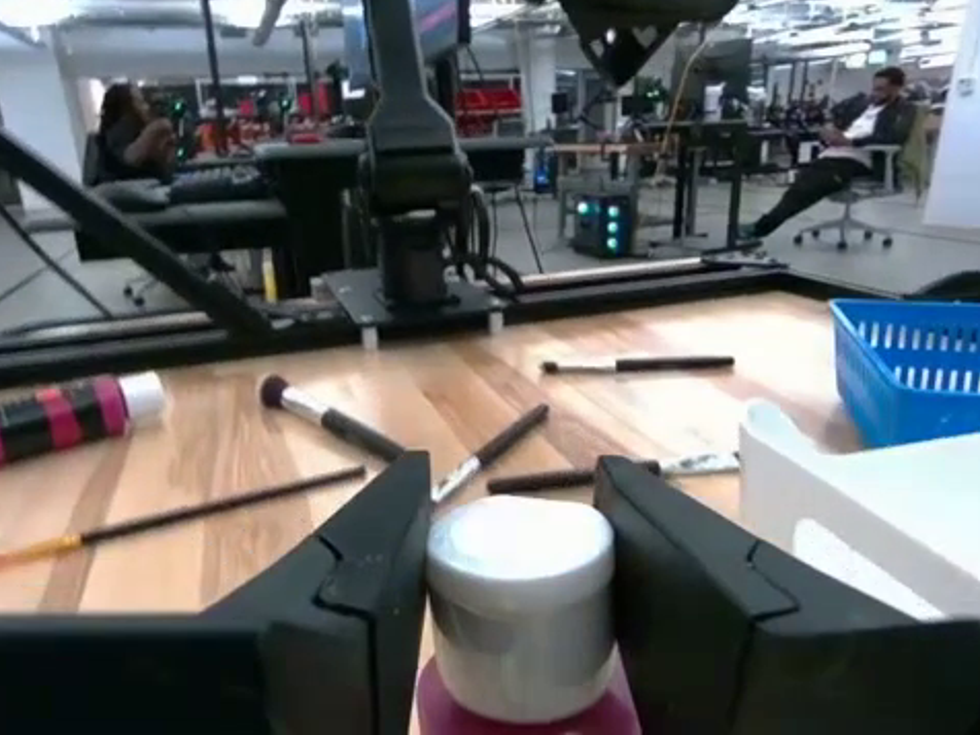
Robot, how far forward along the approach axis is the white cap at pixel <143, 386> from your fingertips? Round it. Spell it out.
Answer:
Twenty-seven centimetres.
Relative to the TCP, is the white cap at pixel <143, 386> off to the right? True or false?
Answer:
False.
